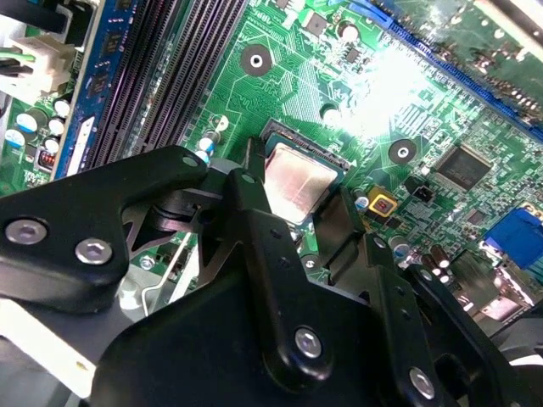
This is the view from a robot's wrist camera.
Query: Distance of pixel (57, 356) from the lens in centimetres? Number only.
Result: 6.1
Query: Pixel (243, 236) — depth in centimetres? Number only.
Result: 8.9
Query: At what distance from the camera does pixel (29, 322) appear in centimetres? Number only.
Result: 6.1
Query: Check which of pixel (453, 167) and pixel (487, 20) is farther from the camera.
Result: pixel (453, 167)
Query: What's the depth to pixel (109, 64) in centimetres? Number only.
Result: 11.7
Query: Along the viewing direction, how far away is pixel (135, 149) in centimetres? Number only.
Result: 14.4
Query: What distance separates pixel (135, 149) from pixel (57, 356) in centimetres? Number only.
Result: 9.9
